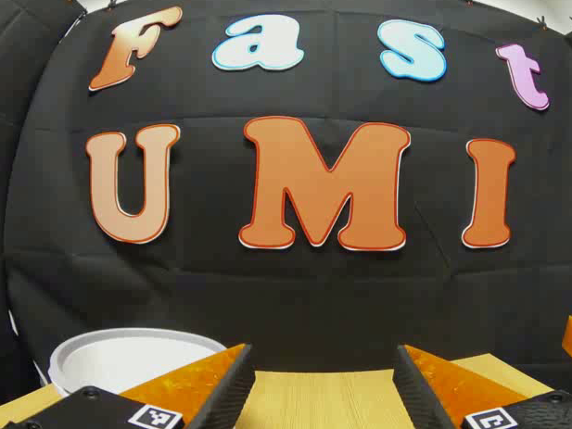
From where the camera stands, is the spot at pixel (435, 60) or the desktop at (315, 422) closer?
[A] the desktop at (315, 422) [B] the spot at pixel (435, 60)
A
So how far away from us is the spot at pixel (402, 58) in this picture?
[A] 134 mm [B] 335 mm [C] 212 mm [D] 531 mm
D
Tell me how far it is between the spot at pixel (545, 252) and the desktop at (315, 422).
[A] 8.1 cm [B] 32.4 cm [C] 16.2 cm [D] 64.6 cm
D
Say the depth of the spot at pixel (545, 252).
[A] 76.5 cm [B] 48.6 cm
B
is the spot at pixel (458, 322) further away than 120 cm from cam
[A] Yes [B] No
B
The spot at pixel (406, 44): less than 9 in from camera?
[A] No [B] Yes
A
